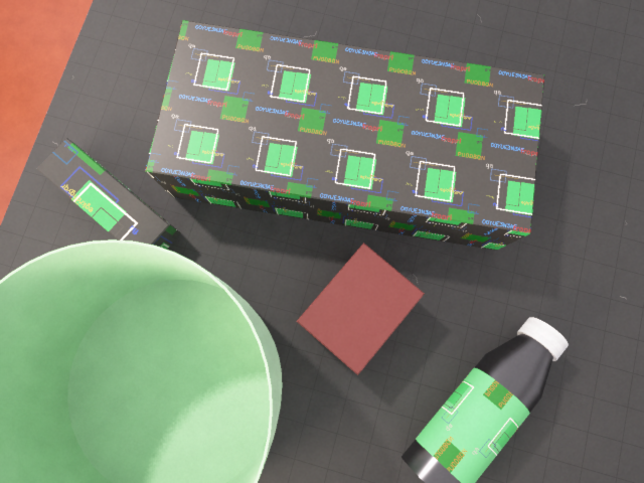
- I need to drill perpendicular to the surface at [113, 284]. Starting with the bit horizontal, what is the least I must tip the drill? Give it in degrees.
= 3
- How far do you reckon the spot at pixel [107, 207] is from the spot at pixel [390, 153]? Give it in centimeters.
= 20
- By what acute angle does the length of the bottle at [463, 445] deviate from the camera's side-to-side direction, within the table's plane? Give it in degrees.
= 48
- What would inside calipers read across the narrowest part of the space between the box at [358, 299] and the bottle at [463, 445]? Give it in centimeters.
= 6
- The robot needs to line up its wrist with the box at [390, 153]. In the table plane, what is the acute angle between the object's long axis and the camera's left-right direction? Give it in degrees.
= 10
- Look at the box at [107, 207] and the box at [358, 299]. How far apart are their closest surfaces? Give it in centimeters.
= 11
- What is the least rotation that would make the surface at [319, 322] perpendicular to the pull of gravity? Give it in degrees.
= 0
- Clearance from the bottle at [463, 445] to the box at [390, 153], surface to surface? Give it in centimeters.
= 5
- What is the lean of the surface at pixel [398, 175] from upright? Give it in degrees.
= 90
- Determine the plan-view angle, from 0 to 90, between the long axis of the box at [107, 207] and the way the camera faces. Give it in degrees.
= 50
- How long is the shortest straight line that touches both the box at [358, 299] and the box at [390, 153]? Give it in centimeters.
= 2
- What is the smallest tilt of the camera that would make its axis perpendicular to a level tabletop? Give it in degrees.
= 11
